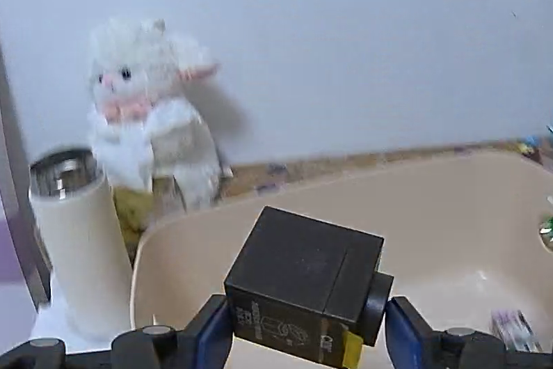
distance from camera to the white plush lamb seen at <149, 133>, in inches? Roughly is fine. It's 21in away.
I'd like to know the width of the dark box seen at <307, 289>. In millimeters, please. 44mm wide.
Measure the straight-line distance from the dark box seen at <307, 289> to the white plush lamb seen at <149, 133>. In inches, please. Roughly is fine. approx 17in
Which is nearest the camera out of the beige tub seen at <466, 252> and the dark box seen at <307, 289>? The dark box, it seems.
